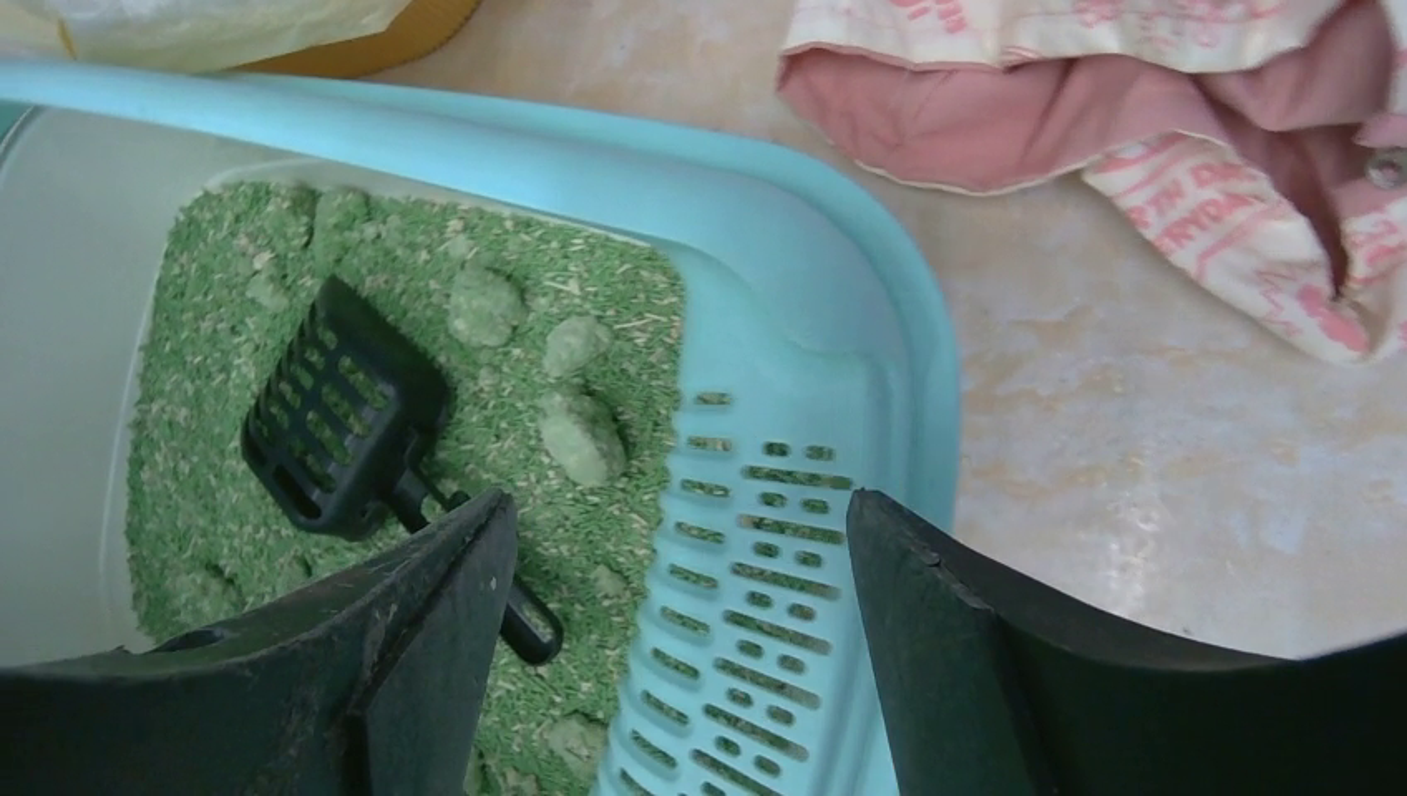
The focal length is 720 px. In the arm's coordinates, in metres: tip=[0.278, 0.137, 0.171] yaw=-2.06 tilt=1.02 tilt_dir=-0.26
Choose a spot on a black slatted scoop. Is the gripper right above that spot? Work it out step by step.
Black slatted scoop: pixel (349, 415)
Going straight down, the gripper lands at: (753, 497)
Error right in the image ~ -0.207 m
Error up in the image ~ 0.033 m
Image right, in the arm's axes = (cos(yaw), sin(yaw)) = (cos(-2.06), sin(-2.06)) = (-0.470, -0.883)
Image up, in the arm's axes = (-sin(yaw), cos(yaw)) = (0.883, -0.470)
Move = error right * image right + error up * image up = -0.207 * (-0.470, -0.883) + 0.033 * (0.883, -0.470) = (0.126, 0.167) m
New position = tip + move = (0.278, 0.137) + (0.126, 0.167) = (0.404, 0.304) m
Distance to move = sqrt(0.126**2 + 0.167**2) = 0.209 m
Lined up (within 0.02 m)? 0.209 >= 0.02, so no
